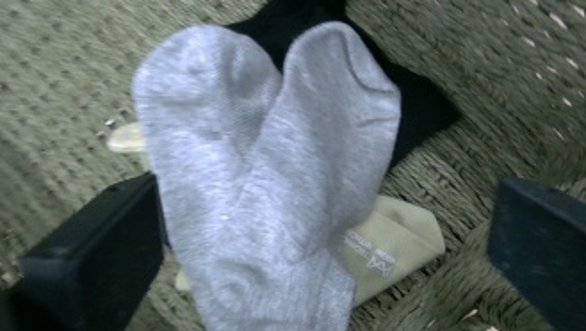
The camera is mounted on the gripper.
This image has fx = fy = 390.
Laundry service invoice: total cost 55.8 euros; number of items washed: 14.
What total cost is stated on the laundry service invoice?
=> 55.8 euros
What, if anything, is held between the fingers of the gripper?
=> The gripper does not appear to be holding anything.
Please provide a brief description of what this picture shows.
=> The picture shows grey socks lying over black and beige fabric items on a brownish woven surface, with dark gripper fingers visible at the left and right edges.
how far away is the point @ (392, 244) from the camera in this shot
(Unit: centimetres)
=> roughly 18.2 cm
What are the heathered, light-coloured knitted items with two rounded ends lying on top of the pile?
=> Grey socks
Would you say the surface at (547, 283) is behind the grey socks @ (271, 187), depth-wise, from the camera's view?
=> no
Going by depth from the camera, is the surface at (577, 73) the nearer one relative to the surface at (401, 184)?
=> yes
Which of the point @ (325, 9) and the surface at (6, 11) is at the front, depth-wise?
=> the point @ (325, 9)
